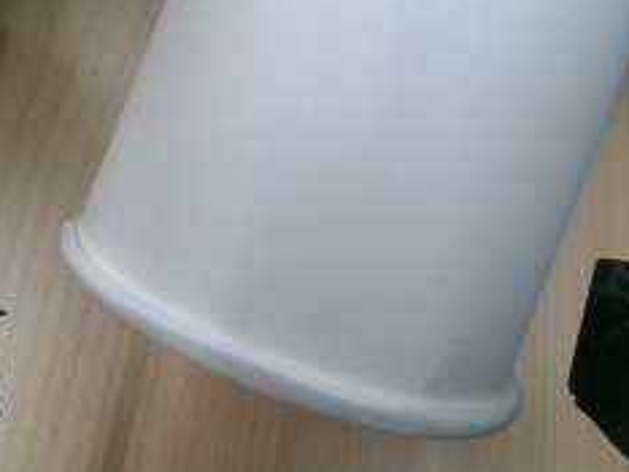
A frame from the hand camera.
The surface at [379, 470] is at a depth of 178 millimeters.
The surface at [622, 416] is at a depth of 84 millimeters.
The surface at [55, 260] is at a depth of 171 millimeters.
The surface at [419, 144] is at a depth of 65 millimeters.
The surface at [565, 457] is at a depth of 196 millimeters.
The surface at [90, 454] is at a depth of 155 millimeters.
